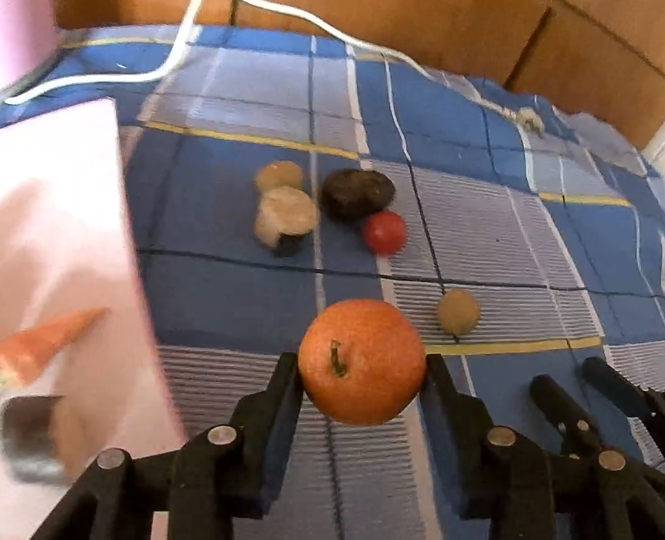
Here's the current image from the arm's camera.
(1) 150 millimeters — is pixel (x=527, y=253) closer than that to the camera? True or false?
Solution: False.
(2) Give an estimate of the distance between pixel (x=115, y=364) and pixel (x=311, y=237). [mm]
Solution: 129 millimeters.
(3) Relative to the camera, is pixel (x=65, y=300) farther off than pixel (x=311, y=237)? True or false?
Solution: False.
